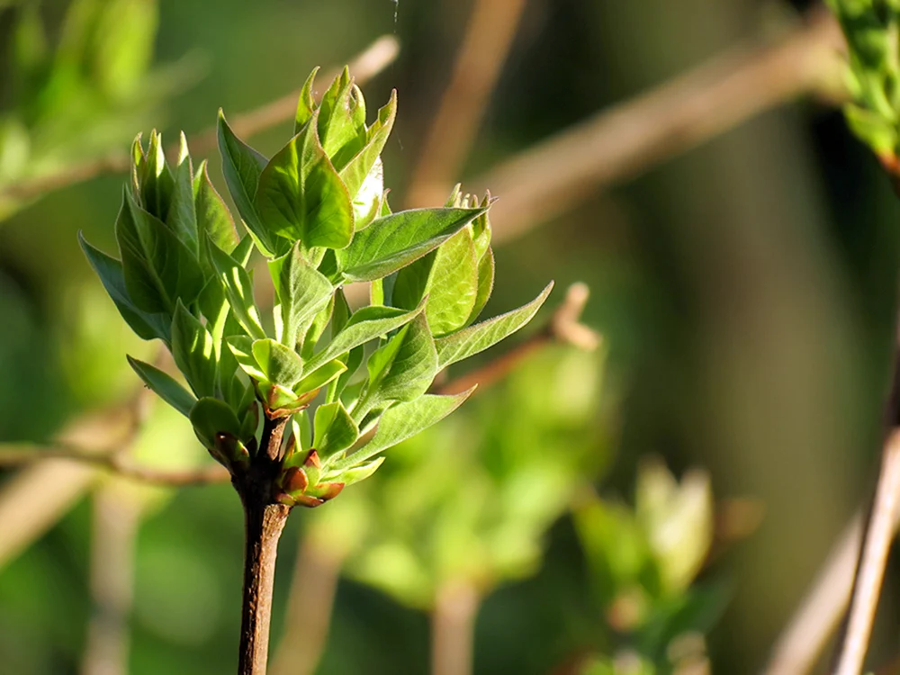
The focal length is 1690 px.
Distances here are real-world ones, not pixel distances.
(1) What is the direct line distance between the point at (x=378, y=382) and the point at (x=452, y=308)? Round it.
Solution: 2 cm
(2) So how far is the green leaf located at (x=400, y=241) from the point at (x=311, y=178)? Round it.
Solution: 2 cm
(3) Please report the distance between the lens and the point at (x=378, y=382). Round it.
Solution: 28 cm
(4) Give me the depth of the green leaf located at (x=400, y=241). Round it.
Solution: 27 cm
(5) What distance is the point at (x=452, y=308) from the camera at? Round it.
Solution: 28 cm
(6) Estimate the camera's range to the point at (x=294, y=382). Round it.
Solution: 28 cm
(7) Could you estimate how far the point at (x=311, y=178) is from the camera? Round it.
Solution: 27 cm
